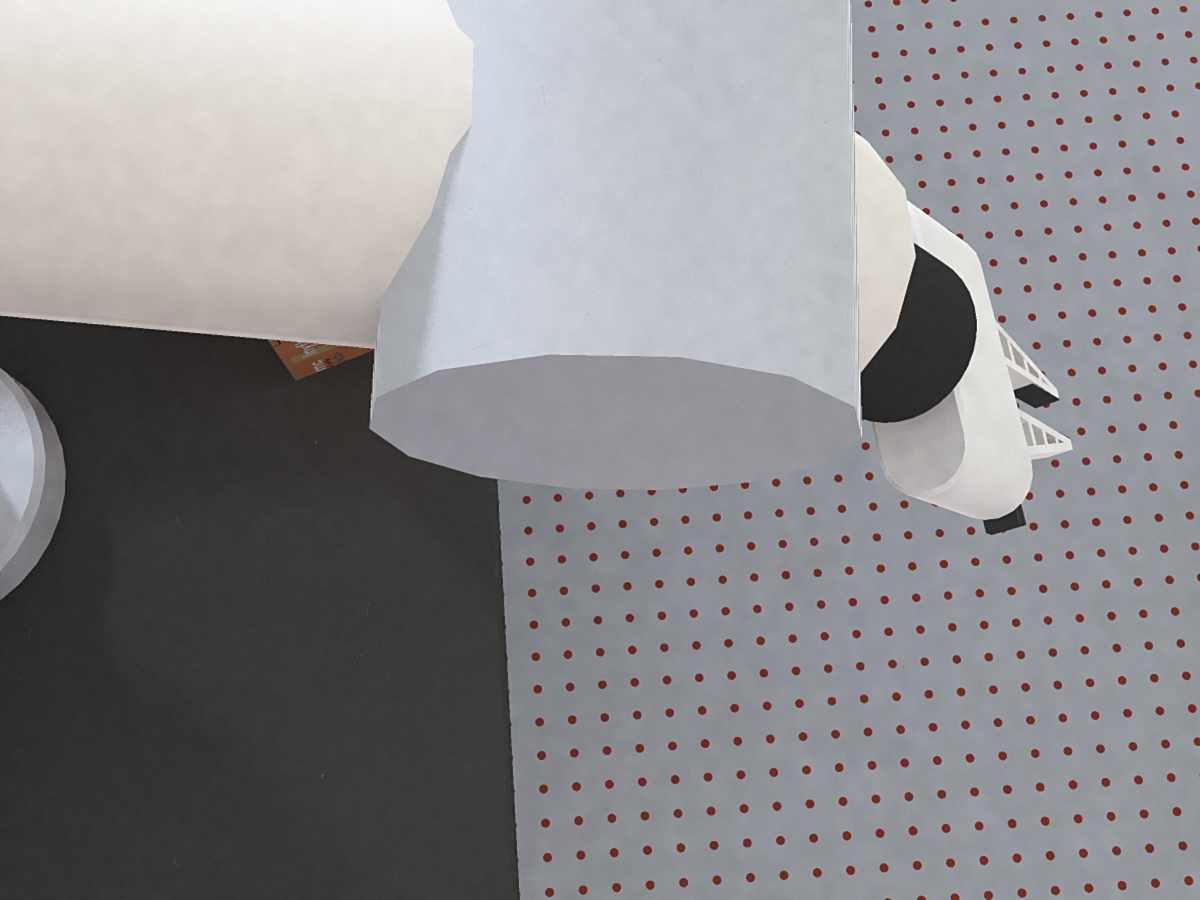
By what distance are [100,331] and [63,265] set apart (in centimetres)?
47.8

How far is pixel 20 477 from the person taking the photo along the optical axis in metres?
0.69

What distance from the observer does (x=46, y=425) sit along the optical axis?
0.72 meters

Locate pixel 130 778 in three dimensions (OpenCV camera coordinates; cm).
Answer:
(-22.8, 15.9, 68.9)

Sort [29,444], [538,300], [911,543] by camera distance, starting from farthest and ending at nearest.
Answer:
[911,543] > [29,444] > [538,300]

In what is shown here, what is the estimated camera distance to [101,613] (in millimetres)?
710

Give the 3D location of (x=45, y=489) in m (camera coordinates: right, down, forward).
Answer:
(-0.272, 0.019, 0.698)

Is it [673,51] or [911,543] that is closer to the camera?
[673,51]

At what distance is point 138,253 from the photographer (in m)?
0.29

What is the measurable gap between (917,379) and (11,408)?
478 millimetres

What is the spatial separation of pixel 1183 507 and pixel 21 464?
133.8 centimetres

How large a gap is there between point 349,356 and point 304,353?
3.3cm

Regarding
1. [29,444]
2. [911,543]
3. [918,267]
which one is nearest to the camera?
[918,267]

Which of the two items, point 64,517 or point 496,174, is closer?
point 496,174

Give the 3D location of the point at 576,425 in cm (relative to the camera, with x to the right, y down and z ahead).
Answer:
(-0.5, -0.5, 31.2)

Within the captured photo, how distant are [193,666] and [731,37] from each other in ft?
1.68

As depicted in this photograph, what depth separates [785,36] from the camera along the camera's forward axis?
294mm

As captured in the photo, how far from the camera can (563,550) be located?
63.84 inches

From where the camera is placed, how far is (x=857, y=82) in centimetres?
177.4

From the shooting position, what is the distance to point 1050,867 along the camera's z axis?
1531 mm

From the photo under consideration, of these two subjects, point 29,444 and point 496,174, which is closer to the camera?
point 496,174

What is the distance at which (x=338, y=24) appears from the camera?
291 millimetres

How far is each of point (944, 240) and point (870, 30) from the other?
142.0 centimetres
